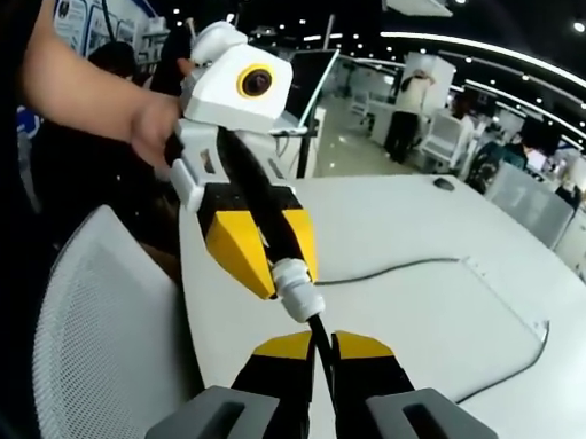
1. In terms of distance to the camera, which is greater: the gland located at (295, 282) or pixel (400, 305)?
Pixel (400, 305).
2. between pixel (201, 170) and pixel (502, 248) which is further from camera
Pixel (502, 248).
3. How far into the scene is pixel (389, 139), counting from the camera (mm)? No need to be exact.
3450 mm.
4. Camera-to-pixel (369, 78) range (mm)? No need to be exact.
4423 mm.
